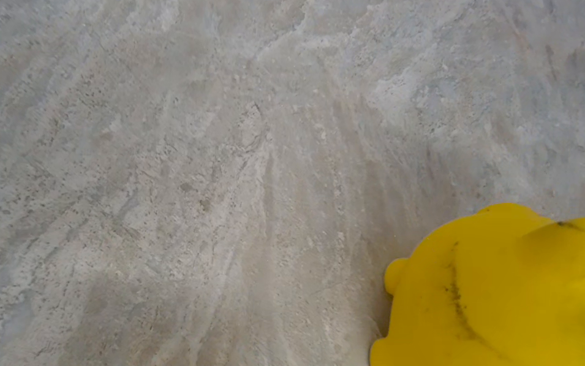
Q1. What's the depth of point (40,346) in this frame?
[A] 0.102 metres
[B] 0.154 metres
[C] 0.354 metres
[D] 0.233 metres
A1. B

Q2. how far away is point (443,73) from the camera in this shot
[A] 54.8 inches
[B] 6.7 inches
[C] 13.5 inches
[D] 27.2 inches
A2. C

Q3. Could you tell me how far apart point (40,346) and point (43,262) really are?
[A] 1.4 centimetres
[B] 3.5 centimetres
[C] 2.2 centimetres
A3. B

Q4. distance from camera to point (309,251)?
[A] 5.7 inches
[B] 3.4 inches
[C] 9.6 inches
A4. C

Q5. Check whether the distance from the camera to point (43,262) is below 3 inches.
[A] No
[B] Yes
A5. A

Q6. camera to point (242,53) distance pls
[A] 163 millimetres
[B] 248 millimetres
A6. B

